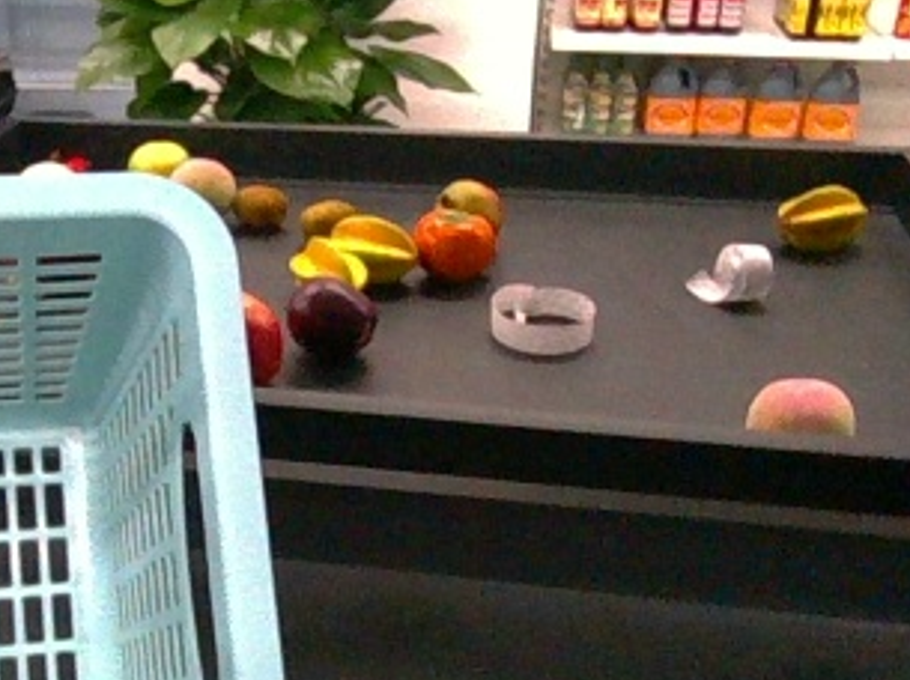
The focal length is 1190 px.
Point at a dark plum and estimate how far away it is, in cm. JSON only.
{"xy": [335, 320], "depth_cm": 110.9}
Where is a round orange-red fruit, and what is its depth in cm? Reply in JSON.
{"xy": [455, 249], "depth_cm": 125.8}
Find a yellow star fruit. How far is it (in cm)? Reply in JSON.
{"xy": [819, 216], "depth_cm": 130.7}
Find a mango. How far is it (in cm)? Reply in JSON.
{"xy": [377, 249], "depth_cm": 125.3}
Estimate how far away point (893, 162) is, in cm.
141.8
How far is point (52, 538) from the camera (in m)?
0.586
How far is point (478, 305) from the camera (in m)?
1.215
